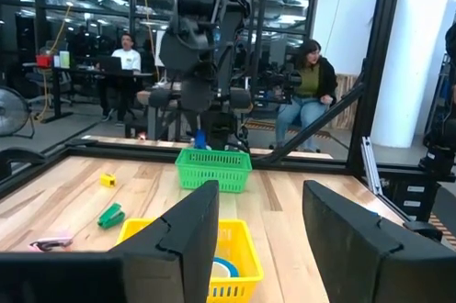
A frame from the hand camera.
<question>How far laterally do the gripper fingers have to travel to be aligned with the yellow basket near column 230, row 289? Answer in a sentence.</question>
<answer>I'd say 1.6 cm left.</answer>
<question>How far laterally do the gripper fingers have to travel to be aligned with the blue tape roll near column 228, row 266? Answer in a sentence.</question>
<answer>I'd say 1.9 cm left.</answer>
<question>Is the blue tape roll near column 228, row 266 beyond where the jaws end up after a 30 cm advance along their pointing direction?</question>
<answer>Nope.</answer>
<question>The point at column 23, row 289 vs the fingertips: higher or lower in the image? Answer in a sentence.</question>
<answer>In the image, the point at column 23, row 289 appears lower than the fingertips.</answer>
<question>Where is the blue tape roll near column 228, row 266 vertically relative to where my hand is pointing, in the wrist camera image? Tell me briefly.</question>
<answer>A correction of 20.4 cm down.</answer>
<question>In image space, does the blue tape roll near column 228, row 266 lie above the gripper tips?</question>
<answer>Nope.</answer>
